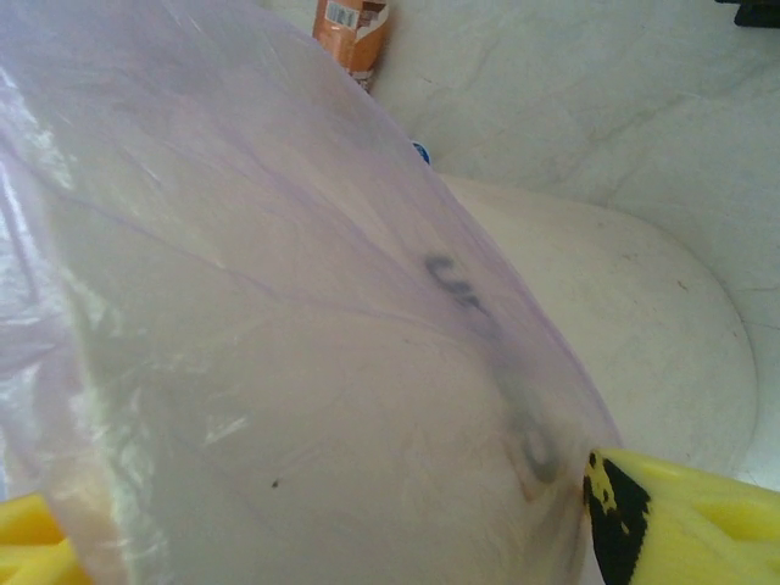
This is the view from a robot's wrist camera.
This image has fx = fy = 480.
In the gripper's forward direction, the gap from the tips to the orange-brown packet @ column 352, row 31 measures 15 inches.
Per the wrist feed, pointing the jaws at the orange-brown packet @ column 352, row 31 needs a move up.
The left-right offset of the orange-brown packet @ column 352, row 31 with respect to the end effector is 1 inch left.
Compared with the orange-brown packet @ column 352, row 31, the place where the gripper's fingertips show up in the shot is lower.
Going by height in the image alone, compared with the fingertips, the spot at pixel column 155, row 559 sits lower.
